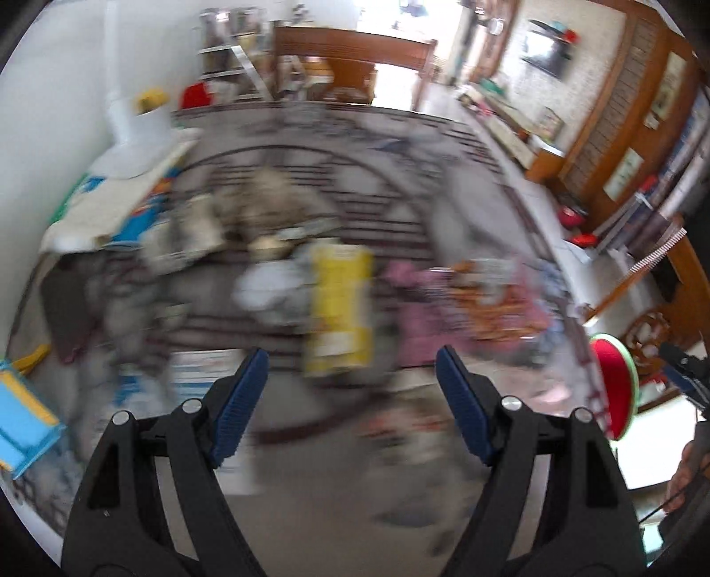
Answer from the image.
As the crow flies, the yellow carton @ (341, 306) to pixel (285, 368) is 78 mm.
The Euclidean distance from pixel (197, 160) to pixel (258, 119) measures 180 mm.
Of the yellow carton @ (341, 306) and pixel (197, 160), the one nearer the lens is the yellow carton @ (341, 306).
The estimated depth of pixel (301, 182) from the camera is 362 mm.
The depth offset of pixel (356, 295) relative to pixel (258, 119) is -248 mm.
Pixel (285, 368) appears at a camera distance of 222 mm.
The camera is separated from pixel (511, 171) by 2093 mm.
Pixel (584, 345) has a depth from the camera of 269 mm.
